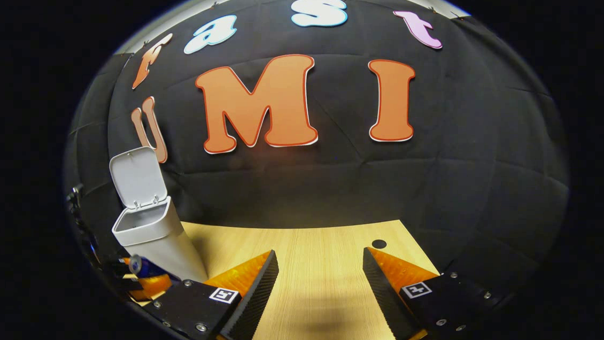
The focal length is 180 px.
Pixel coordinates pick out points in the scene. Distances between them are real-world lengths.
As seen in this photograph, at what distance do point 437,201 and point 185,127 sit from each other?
1.098m

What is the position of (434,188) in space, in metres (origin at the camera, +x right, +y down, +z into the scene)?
(0.571, 0.082, 0.568)

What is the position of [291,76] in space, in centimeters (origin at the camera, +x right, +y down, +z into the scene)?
(-3.5, -31.2, 42.7)

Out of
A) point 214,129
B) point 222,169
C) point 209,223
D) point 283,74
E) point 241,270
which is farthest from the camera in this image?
point 209,223

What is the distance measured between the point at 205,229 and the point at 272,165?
508 millimetres

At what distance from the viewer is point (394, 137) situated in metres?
0.506

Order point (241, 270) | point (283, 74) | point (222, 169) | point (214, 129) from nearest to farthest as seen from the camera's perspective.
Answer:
point (241, 270) → point (283, 74) → point (214, 129) → point (222, 169)

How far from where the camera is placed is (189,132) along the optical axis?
0.493m

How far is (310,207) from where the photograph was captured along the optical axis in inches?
24.49

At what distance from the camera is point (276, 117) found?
0.485 meters

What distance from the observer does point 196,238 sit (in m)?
0.596

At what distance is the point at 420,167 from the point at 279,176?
0.536 metres

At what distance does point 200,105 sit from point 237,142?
20.7 centimetres

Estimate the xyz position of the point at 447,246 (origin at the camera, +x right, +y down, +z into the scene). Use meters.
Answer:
(0.797, 0.466, 0.576)

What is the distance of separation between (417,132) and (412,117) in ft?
0.217

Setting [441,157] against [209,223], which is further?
[209,223]

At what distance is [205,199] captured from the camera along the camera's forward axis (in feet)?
2.030

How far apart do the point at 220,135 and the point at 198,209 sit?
40.8 centimetres

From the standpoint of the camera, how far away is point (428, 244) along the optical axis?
0.630 metres

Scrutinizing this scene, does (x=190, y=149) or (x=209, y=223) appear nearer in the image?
(x=190, y=149)

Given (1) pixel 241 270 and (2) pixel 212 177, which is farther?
(2) pixel 212 177

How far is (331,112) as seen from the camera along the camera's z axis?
1.587ft

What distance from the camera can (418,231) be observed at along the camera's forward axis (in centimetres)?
64.6
